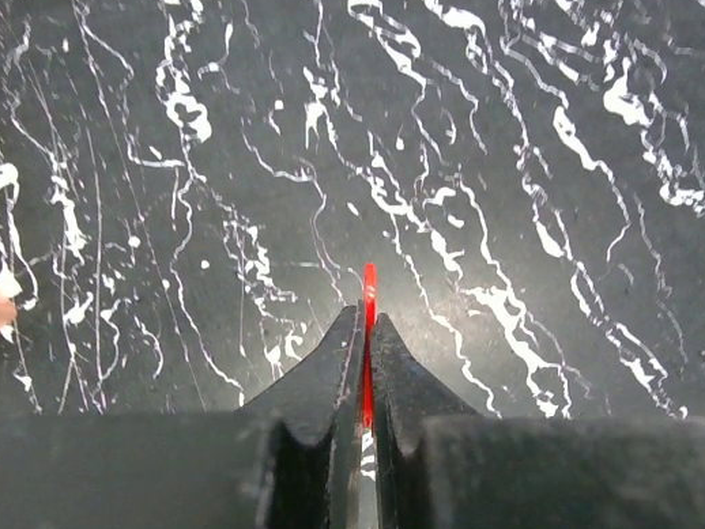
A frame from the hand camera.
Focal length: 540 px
Measured from the camera, the spot at pixel x=406, y=208 is 36 cm away.
The distance of the spot at pixel x=583, y=392 from the spot at pixel x=357, y=182 is about 20 cm.
The depth of the spot at pixel x=282, y=44 is 39 cm.
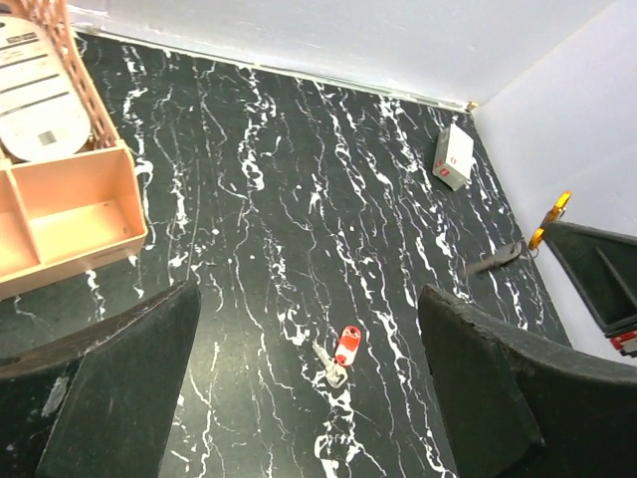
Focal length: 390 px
Measured from the camera, the spot at pixel x=82, y=258 is 32 cm away.
The distance of the spot at pixel x=33, y=207 from the spot at pixel x=82, y=258 is about 6 cm.
The depth of the spot at pixel x=402, y=250 is 56 cm.
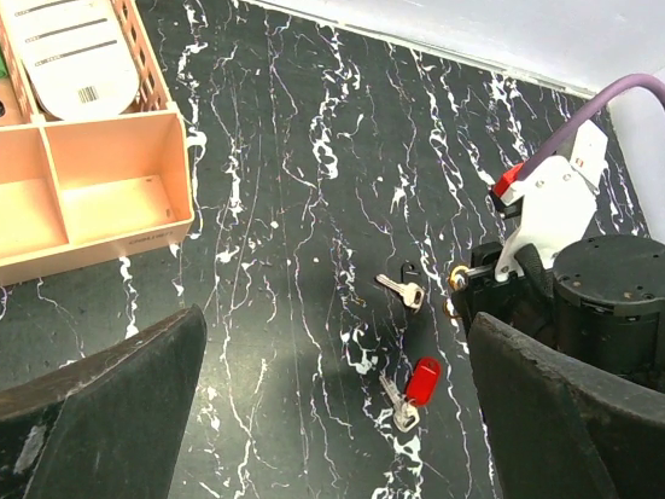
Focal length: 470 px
Measured from the camera, the spot at pixel x=301, y=77 is 50 cm away.
The distance of the spot at pixel x=41, y=85 from the spot at pixel x=420, y=256 is about 36 cm.
The depth of the spot at pixel x=261, y=156 is 44 cm.
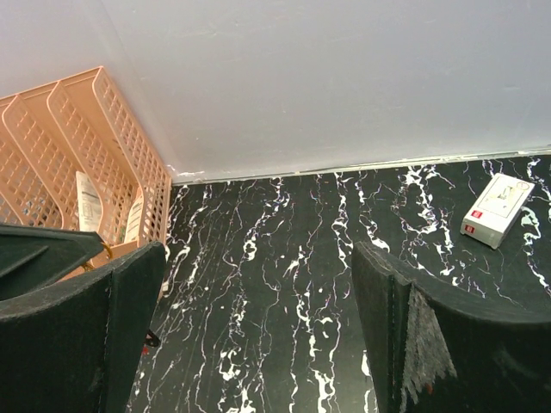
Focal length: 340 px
Measured from the camera, the spot at pixel x=15, y=389 is 6 cm away.
The distance of the spot at pixel x=282, y=167 from the spot at pixel x=15, y=389 is about 66 cm.
The depth of the spot at pixel x=151, y=79 is 62 cm.
